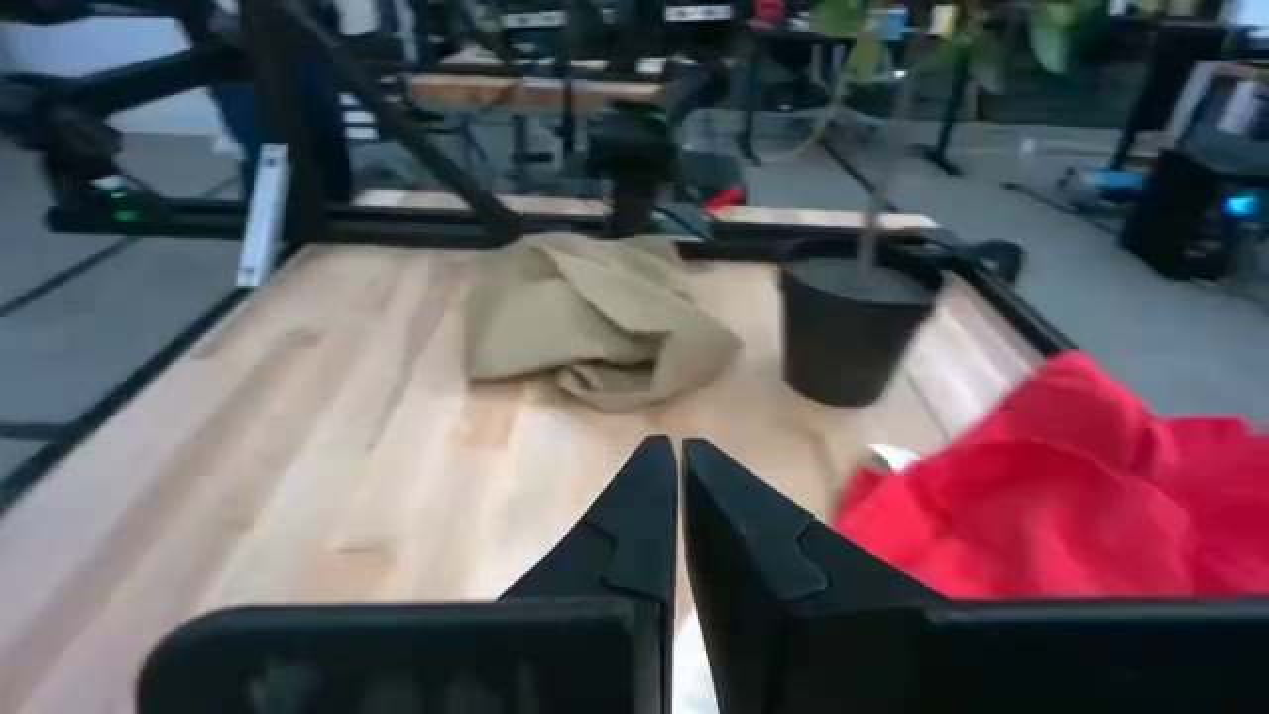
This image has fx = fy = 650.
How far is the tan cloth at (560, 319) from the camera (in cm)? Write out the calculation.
True size ≈ 21.5 cm
Opposite edges: (467, 316), (725, 327)
Size in the image = √((725 - 467)² + (327 - 316)²) = 258 px
Distance from the camera = focal length · true size / size in the image = 650 · 21.5 / 258 = 54.2 cm
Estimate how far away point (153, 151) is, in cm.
357.8
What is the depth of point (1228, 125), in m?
3.10
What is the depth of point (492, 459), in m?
0.42
